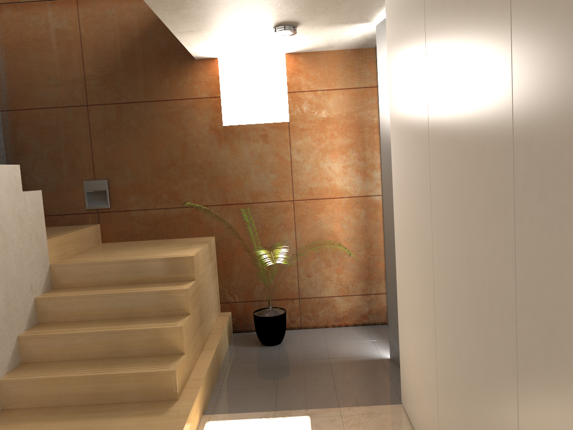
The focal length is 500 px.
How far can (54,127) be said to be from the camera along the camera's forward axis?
4.49m

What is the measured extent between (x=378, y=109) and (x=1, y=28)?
343 centimetres

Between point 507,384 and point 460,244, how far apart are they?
20.2 inches

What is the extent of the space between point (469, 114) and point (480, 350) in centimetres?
78

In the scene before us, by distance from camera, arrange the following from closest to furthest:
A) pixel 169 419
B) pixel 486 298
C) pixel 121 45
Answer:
pixel 486 298
pixel 169 419
pixel 121 45

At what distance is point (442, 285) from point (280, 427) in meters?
1.42

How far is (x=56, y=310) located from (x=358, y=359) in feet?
7.33

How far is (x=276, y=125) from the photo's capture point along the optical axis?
448 centimetres

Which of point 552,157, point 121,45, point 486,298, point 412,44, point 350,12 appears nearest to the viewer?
point 552,157

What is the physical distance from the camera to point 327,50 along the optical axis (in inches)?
173

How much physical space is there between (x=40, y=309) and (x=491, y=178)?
3068 millimetres

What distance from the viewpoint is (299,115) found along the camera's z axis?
4.47m

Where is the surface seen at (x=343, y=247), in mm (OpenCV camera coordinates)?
(524, 297, 4578)

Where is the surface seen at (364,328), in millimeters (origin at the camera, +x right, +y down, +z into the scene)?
(718, 1047, 4565)

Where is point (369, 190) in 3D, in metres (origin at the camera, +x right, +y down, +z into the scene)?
(0.75, -0.22, 4.53)

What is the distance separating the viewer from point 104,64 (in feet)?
14.6

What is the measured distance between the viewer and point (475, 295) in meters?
1.67

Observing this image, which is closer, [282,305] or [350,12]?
[350,12]

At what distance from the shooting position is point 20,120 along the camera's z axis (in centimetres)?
449

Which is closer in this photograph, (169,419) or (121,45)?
(169,419)

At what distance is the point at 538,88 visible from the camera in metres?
1.17

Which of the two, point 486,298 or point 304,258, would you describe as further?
point 304,258

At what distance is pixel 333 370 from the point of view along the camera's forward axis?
12.1ft
